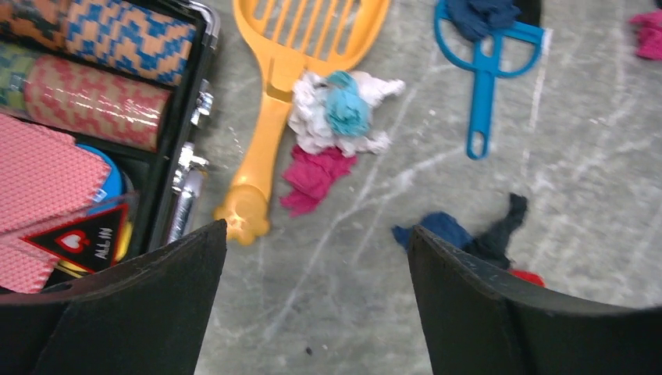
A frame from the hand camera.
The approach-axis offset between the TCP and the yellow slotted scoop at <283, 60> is 11.6 cm.
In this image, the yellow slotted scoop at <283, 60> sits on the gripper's left.
